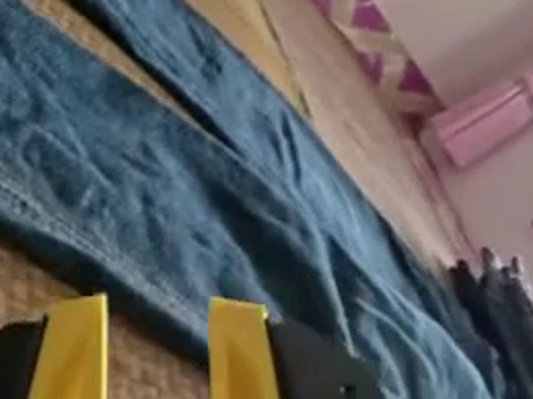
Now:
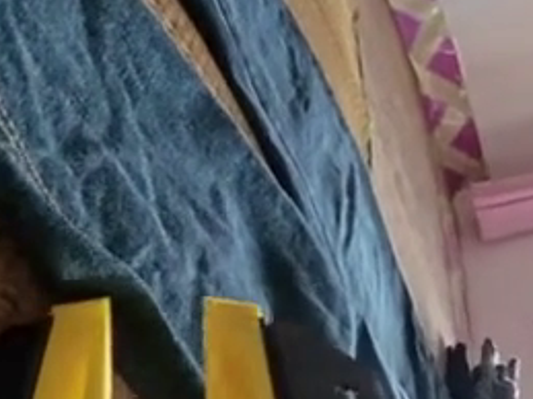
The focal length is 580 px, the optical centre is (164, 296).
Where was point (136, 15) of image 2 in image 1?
[32, 22]
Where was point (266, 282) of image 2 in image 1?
[214, 207]
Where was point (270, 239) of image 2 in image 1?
[210, 176]
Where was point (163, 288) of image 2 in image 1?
[115, 221]
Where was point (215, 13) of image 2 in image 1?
[105, 8]
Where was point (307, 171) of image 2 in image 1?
[234, 120]
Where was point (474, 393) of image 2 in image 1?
[485, 298]
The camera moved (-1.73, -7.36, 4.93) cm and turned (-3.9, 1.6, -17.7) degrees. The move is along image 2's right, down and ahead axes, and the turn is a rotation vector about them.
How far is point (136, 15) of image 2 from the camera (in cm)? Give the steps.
Same point in image 1: (32, 22)
Lens distortion: too large to triangulate
Depth by eye ≈ 27.5 cm
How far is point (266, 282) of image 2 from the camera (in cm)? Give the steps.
Same point in image 1: (214, 207)
Lens distortion: small
Corrected for the turn = (214, 207) rotated by (3.9, -1.6, 17.7) degrees = (229, 184)
Disparity in y = 184 − 282 = -98 px
Pixels from centre = 184 − 296 = -112 px
Depth = (focal length × move down − pixels from centre × move ahead) ÷ disparity = (580 × (-7.36) − (-112) × 4.93) ÷ (-98) = (-4268.8 − (-552.16)) ÷ (-98) = -3716.64 ÷ (-98) = 37.9 cm
